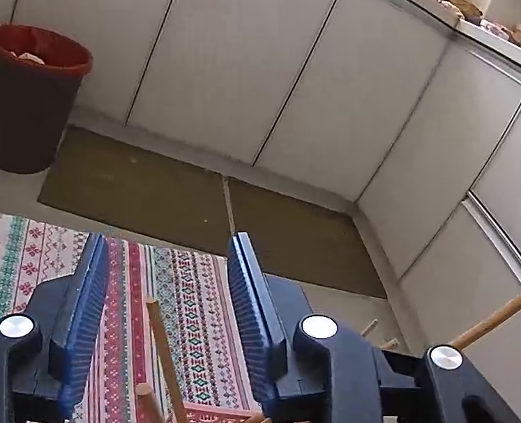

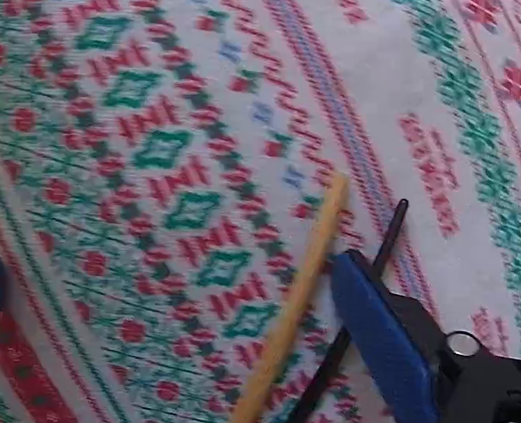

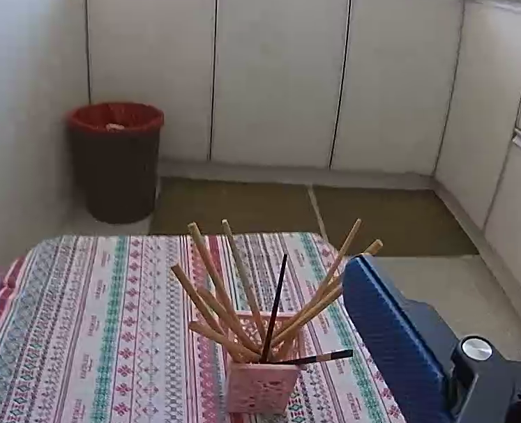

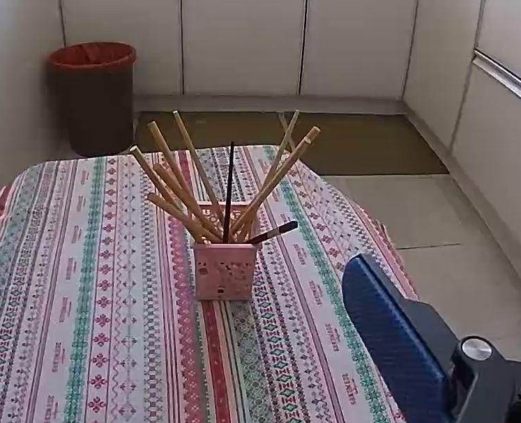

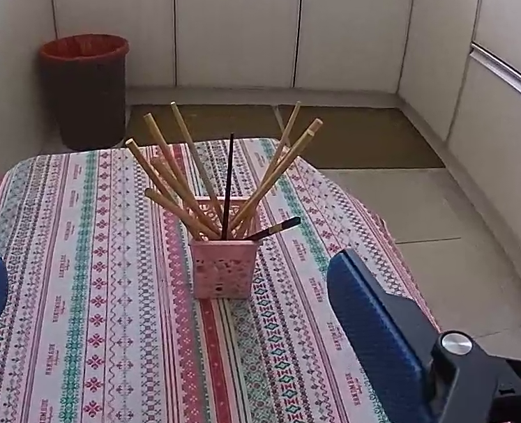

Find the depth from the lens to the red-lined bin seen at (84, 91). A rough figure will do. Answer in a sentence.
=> The scene depth at the red-lined bin seen at (84, 91) is 106 cm.
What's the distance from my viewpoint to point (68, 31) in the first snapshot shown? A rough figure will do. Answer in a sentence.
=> The distance from the camera to point (68, 31) in the first snapshot shown comes out to 96 cm.
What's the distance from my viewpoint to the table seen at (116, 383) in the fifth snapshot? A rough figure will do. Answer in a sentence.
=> The table seen at (116, 383) in the fifth snapshot is at a depth of 40 cm.
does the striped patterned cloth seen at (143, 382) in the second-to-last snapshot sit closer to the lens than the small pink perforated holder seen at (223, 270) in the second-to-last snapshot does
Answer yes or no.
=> Yes
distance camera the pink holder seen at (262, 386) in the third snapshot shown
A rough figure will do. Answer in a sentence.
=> The camera sees the pink holder seen at (262, 386) in the third snapshot shown at a depth of 42 cm.
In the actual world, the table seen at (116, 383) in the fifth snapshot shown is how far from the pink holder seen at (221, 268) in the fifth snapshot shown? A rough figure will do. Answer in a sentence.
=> The distance of the table seen at (116, 383) in the fifth snapshot shown from the pink holder seen at (221, 268) in the fifth snapshot shown is about 17 cm.
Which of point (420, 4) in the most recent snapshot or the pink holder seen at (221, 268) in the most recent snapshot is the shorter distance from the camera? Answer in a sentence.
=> Between the pink holder seen at (221, 268) in the most recent snapshot and point (420, 4) in the most recent snapshot, the nearer to the camera turns out to be the pink holder seen at (221, 268) in the most recent snapshot.
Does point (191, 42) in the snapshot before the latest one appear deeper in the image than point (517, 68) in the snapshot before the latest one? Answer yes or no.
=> Yes
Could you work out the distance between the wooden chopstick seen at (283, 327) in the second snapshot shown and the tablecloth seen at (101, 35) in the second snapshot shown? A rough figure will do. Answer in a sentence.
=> The straight-line distance between the wooden chopstick seen at (283, 327) in the second snapshot shown and the tablecloth seen at (101, 35) in the second snapshot shown is 8 cm.
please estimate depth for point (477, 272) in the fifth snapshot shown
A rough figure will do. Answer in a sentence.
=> Point (477, 272) in the fifth snapshot shown has a depth from the camera of 93 cm.
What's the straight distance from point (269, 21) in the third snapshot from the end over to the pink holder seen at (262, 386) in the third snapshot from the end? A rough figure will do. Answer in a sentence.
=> Between point (269, 21) in the third snapshot from the end and the pink holder seen at (262, 386) in the third snapshot from the end, the distance is 105 cm.
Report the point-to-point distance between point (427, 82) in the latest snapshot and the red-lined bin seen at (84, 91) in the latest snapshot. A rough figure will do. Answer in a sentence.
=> distance from point (427, 82) in the latest snapshot to the red-lined bin seen at (84, 91) in the latest snapshot is roughly 105 cm
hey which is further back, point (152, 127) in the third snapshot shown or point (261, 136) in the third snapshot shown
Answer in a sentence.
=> Ranking point (152, 127) in the third snapshot shown and point (261, 136) in the third snapshot shown by depth, the farther comes out as point (261, 136) in the third snapshot shown.
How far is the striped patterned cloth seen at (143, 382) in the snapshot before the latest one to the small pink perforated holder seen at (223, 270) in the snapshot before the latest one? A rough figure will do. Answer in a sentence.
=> Between the striped patterned cloth seen at (143, 382) in the snapshot before the latest one and the small pink perforated holder seen at (223, 270) in the snapshot before the latest one, the distance is 15 cm.
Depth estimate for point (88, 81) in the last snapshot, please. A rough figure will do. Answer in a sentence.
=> The picture puts point (88, 81) in the last snapshot at a depth of 104 cm.
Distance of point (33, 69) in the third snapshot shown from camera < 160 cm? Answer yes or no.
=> Yes
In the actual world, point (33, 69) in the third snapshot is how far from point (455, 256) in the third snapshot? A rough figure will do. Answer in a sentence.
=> In the real scene, point (33, 69) in the third snapshot and point (455, 256) in the third snapshot are separated by 125 cm, point to point.
